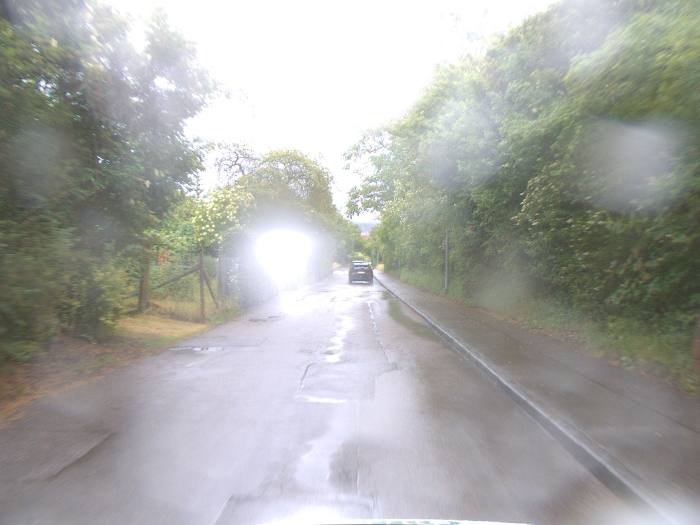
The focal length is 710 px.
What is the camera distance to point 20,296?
624cm

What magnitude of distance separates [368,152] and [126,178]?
23949mm

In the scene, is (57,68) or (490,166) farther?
(490,166)

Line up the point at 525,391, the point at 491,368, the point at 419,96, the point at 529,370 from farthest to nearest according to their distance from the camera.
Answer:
the point at 419,96 > the point at 491,368 > the point at 529,370 > the point at 525,391

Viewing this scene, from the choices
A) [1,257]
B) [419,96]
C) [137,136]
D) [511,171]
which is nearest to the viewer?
[1,257]

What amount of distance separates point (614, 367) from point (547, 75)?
4019 millimetres

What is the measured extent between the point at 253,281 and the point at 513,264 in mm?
9669

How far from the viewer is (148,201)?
11.9 metres

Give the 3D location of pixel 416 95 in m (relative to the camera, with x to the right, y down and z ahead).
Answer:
(1.86, -4.45, 19.70)

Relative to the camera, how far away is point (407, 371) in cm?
963

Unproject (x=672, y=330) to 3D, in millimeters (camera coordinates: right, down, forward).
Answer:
(4081, 817, 8854)

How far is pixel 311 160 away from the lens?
175ft

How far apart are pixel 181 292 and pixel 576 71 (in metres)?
14.7

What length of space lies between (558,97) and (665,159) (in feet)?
8.67

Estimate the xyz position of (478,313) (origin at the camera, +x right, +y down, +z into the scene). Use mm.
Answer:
(3221, 1201, 17609)

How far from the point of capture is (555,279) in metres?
12.8

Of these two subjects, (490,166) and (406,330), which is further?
(406,330)

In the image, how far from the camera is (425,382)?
28.7ft

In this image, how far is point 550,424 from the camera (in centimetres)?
662

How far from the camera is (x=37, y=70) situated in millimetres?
8431

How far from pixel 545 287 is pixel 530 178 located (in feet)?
9.26

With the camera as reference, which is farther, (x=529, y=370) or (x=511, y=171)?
(x=511, y=171)

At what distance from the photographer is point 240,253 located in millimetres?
20726
